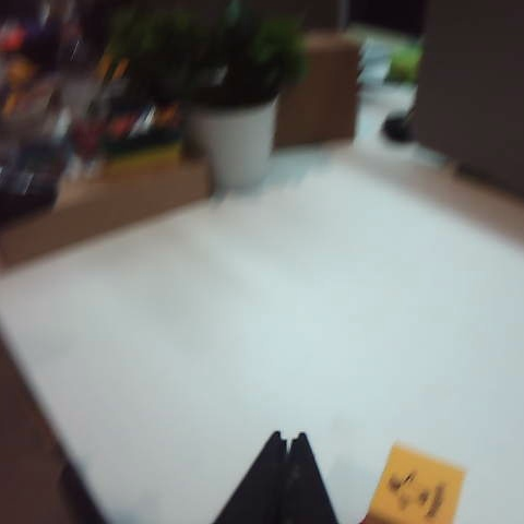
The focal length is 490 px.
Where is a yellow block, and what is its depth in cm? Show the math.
Position in the image: (418, 489)
Edge pixels: (379, 481), (458, 504)
Apparent size = √((458 − 379)² + (504 − 481)²) = 82 px
Physical size ≈ 4.7 cm
Depth = focal length × physical size ÷ apparent size = 490 × 4.7 ÷ 82 = 28.1 cm
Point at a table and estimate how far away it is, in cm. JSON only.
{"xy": [310, 329], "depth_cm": 55.4}
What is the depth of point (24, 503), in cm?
38.8
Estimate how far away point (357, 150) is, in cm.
94.8
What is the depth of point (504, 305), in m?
0.592
